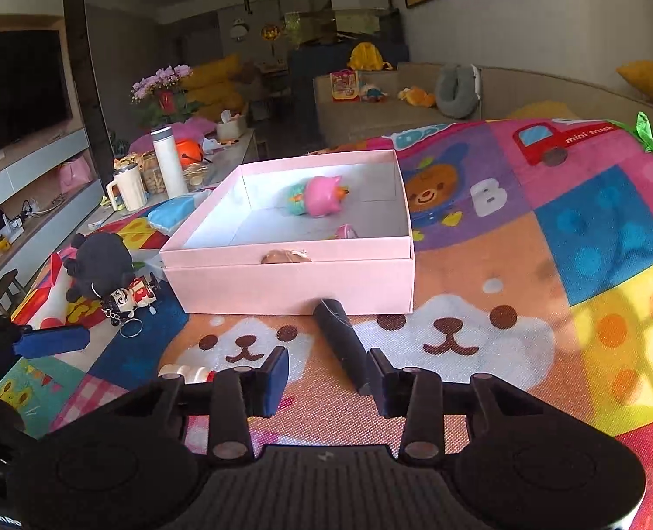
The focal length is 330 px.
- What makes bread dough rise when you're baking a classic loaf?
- Gas from the yeast
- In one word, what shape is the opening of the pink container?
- Rectangular
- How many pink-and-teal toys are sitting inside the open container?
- There is one pink-and-teal toy inside it.
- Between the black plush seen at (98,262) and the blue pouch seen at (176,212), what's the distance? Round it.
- It comes to 13 cm.
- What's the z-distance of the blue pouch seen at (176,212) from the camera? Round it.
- Looks like 38 cm.
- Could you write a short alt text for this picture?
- A black gripper faces an open pink box with a small toy inside, on a colourful cartoon-patterned mat in a living room.
